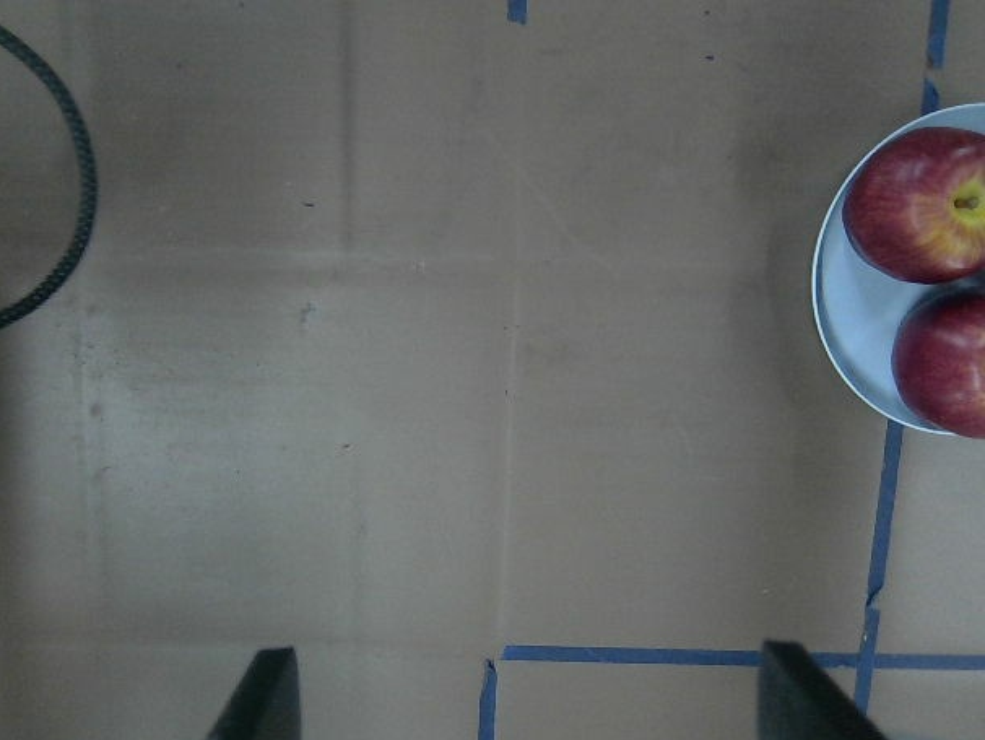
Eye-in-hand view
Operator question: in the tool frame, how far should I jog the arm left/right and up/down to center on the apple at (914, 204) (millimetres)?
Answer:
Right: 199 millimeters, up: 126 millimeters.
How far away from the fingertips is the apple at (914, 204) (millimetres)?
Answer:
318 millimeters.
